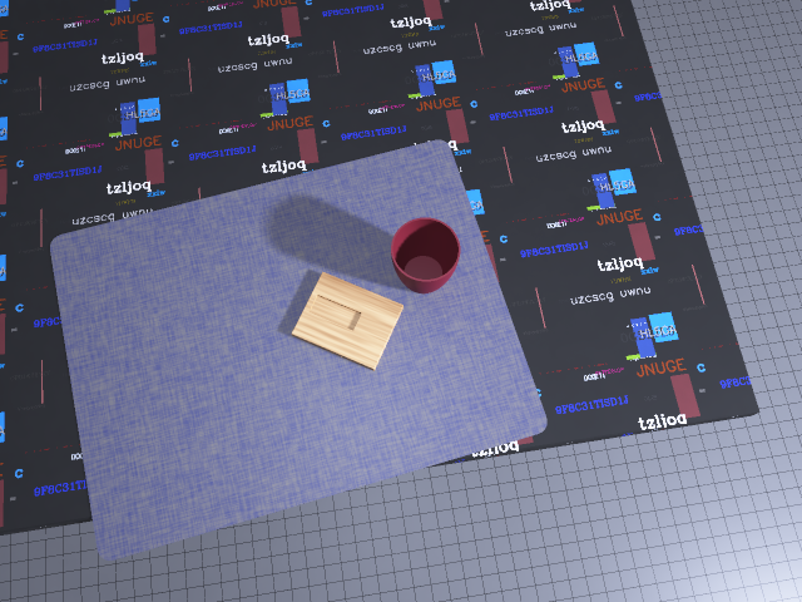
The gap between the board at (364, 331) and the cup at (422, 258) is 2.2 centimeters.
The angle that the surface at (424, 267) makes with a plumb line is 90 degrees.
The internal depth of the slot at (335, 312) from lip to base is 0.4 centimeters.
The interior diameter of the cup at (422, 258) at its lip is 8.0 centimeters.
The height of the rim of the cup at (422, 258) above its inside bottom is 8.3 centimeters.
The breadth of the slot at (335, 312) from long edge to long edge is 2.6 centimeters.
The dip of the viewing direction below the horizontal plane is 71 degrees.
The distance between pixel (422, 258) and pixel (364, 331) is 12.8 centimeters.
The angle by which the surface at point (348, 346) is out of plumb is 90 degrees.
